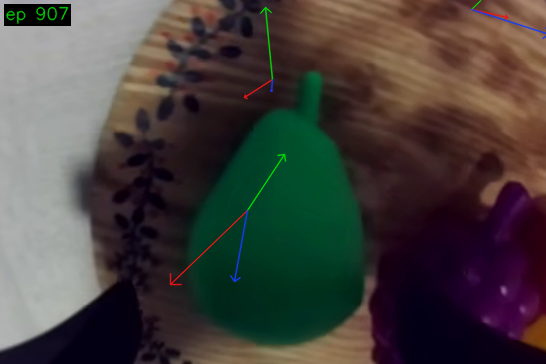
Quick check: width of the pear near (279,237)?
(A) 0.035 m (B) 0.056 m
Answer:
(B) 0.056 m
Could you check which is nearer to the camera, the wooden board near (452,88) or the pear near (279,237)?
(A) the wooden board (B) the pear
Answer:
(B) the pear
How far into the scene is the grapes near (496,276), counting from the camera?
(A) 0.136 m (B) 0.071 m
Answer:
(A) 0.136 m
